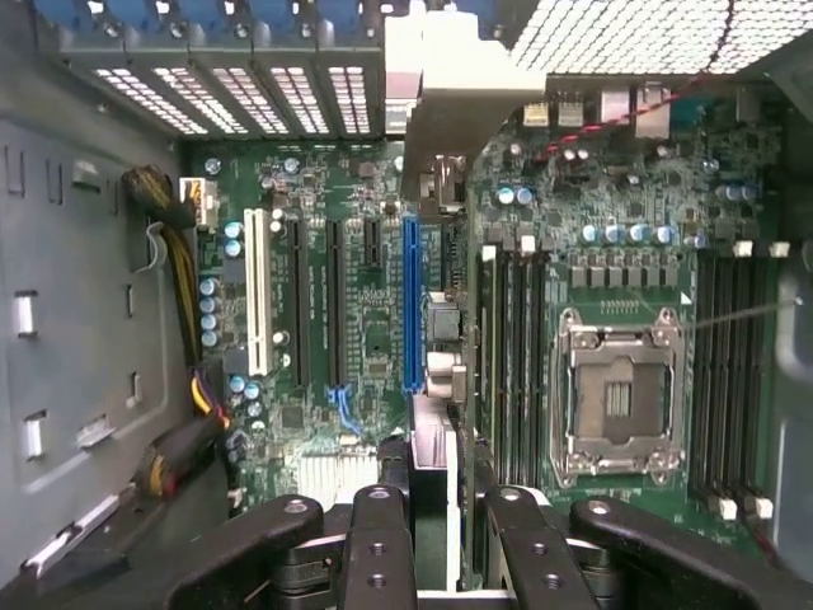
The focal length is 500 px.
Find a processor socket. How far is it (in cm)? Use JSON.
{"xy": [616, 375], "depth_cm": 27.7}
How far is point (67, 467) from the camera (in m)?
0.170
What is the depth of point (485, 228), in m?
0.271
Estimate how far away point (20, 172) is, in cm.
14.9
